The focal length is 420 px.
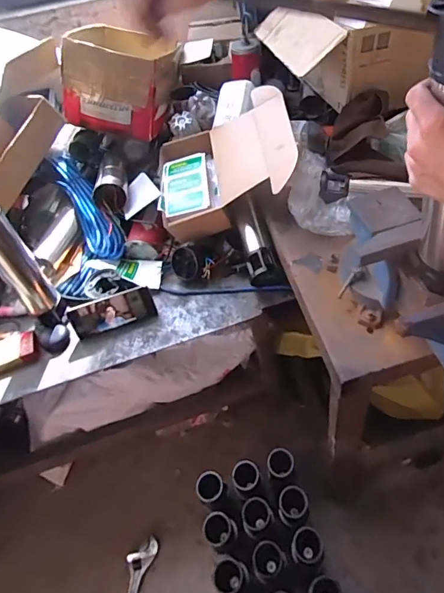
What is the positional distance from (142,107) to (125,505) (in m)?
1.10

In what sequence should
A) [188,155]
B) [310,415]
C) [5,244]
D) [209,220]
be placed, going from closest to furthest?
[5,244] → [209,220] → [188,155] → [310,415]

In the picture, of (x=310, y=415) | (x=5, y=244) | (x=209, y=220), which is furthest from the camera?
(x=310, y=415)

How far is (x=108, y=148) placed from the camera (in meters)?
1.20

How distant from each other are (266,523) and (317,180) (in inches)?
27.74

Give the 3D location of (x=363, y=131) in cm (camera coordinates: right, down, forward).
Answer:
(29.2, -34.1, 81.2)

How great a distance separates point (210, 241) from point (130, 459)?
2.594 ft

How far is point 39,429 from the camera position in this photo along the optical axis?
4.097ft

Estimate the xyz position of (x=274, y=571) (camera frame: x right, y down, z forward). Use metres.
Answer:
(0.107, 0.524, 0.896)

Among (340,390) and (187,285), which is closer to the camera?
(340,390)

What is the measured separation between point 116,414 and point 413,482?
83.4cm

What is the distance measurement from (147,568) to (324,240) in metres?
0.97

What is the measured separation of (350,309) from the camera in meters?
0.69

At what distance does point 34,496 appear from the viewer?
1450 mm

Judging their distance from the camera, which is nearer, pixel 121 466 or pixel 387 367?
pixel 387 367

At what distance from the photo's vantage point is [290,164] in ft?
2.55

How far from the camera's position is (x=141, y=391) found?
1187mm

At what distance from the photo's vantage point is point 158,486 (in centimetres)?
132.7

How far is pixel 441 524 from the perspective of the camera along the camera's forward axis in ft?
3.66

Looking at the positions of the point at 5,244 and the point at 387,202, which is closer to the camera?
the point at 387,202

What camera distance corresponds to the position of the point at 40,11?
1286 mm

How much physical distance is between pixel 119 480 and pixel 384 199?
114.1 centimetres

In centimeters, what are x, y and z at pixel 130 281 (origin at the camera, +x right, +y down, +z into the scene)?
(-19.5, -4.0, 93.3)
